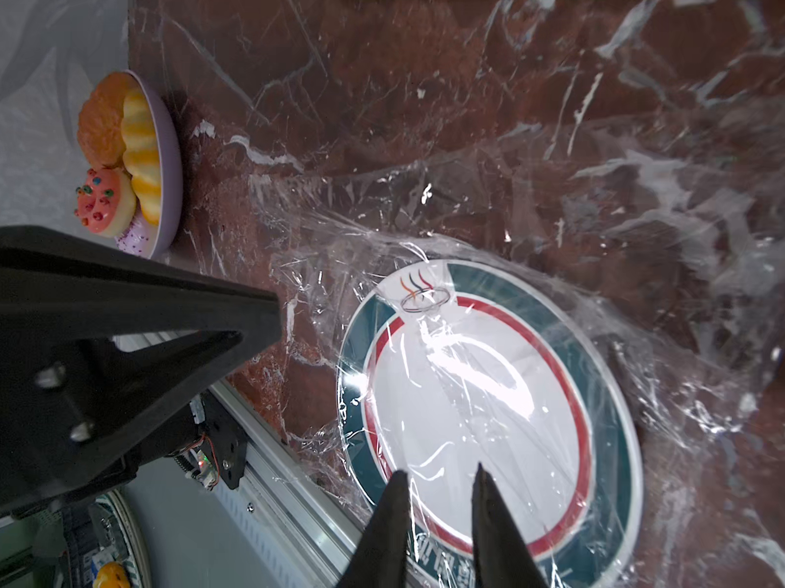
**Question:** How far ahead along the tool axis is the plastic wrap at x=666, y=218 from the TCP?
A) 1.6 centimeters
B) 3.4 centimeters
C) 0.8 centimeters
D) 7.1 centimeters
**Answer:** D

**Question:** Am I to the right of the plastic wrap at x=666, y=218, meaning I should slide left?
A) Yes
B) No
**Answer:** B

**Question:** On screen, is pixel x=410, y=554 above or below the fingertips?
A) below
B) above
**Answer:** A

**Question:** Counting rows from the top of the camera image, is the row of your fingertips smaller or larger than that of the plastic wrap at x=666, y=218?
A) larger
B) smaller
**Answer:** A

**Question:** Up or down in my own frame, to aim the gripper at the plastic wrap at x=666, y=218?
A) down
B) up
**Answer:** B

